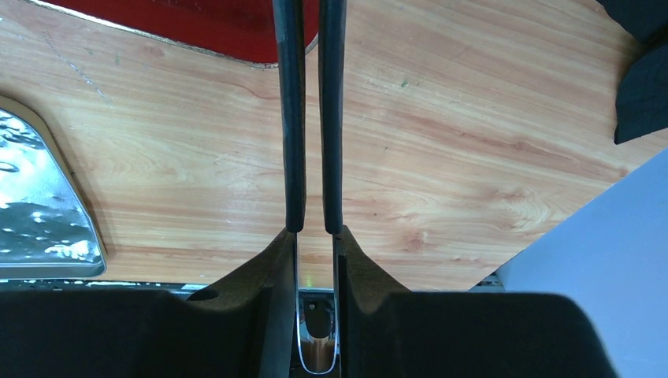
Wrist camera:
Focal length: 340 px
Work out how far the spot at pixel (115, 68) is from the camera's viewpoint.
17.9cm.
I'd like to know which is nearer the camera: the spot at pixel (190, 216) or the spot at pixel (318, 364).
The spot at pixel (190, 216), I think.
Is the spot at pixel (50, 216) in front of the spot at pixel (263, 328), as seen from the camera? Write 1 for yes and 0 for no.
0
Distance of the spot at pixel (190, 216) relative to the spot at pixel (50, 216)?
That's roughly 9.8cm.
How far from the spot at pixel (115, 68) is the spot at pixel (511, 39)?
My estimate is 22.4cm.
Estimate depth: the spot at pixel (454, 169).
Estimated at 28.2cm.
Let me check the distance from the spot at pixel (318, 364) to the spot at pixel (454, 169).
Around 24.8cm.
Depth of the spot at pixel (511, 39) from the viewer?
19.9cm.
